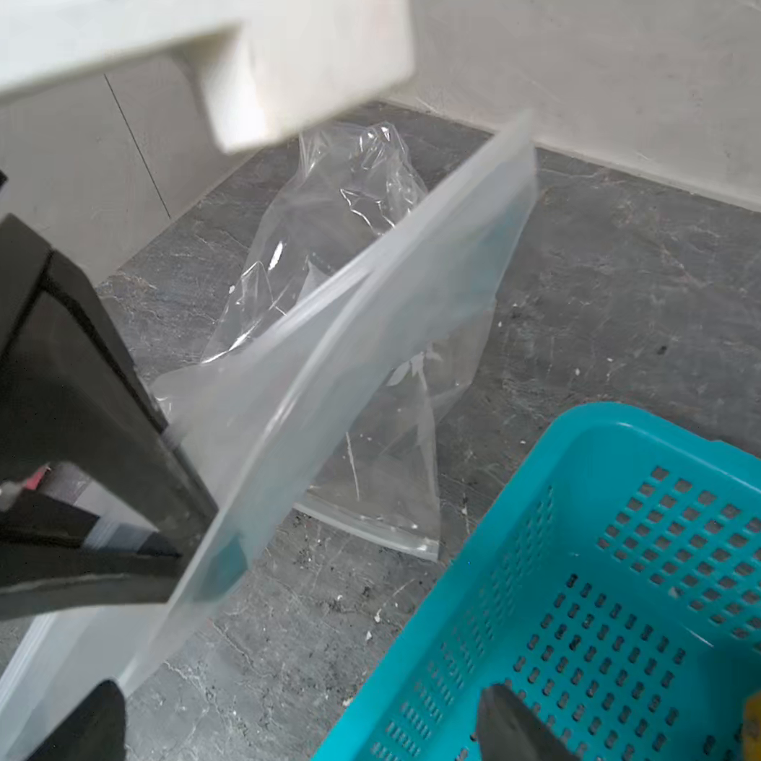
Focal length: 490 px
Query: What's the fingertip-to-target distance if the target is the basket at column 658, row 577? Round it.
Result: Around 28 cm to the basket at column 658, row 577.
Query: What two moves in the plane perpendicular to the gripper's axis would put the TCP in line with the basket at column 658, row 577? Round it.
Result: Shift 20 cm to the right and 11 cm down.
